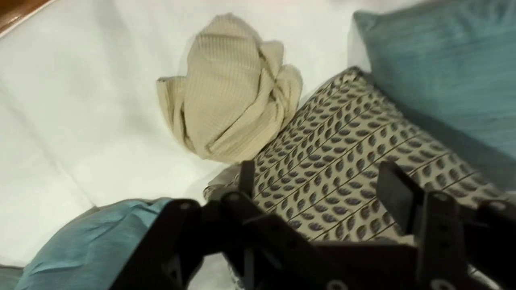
Input: Wider than 5.8 inches? I mean the whole cloth at [225, 97].
[1] No
[2] Yes
Output: [2] Yes
Input: I'd like the distance from the camera to the whole cloth at [225, 97].
[1] 15.3 inches
[2] 22.9 inches
[3] 10.1 inches
Output: [2] 22.9 inches
